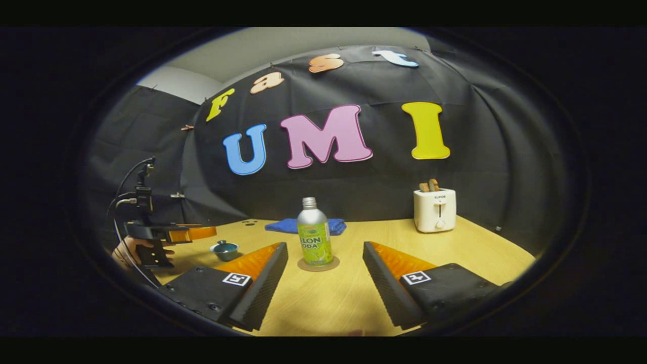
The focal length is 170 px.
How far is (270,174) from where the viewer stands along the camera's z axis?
738 mm

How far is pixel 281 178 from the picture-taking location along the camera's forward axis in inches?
28.61

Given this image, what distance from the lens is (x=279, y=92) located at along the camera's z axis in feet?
2.17

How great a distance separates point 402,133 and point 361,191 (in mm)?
318

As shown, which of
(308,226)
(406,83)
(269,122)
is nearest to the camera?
(308,226)

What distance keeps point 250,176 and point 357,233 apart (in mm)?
606

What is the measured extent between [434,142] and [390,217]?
0.40m

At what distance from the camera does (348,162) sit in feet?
2.08

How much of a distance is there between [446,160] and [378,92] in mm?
427

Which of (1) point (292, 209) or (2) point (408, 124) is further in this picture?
(1) point (292, 209)

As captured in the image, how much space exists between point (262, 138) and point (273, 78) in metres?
0.41

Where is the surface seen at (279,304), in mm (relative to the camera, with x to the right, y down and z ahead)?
(-78, 233, 198)

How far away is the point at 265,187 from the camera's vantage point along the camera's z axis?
0.76 meters

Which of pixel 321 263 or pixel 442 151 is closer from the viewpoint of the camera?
pixel 321 263

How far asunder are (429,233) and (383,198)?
0.26 m

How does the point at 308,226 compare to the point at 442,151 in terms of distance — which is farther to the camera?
the point at 442,151

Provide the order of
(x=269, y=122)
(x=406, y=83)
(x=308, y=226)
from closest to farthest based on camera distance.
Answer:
(x=308, y=226) < (x=406, y=83) < (x=269, y=122)

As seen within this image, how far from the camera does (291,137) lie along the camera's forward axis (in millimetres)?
681

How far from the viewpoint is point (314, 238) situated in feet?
1.05

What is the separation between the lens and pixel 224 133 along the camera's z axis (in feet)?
2.49

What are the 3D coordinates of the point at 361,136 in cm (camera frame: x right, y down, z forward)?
(14.7, -22.4, 60.0)

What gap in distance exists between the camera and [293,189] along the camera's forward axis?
28.37 inches

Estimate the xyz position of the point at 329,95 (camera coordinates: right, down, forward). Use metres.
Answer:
(0.022, -0.458, 0.605)
